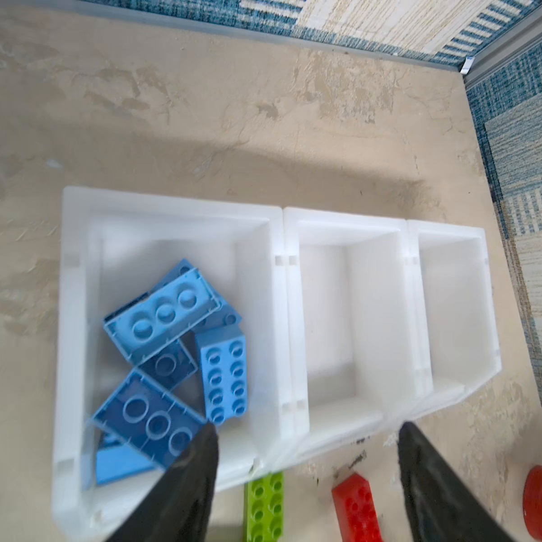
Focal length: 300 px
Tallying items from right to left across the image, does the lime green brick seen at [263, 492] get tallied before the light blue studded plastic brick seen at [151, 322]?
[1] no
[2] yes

[2] yes

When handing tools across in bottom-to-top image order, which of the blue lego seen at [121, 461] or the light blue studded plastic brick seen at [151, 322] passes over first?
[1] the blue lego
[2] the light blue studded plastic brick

[1] the blue lego

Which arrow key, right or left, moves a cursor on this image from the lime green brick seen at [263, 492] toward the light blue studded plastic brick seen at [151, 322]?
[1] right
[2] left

[2] left

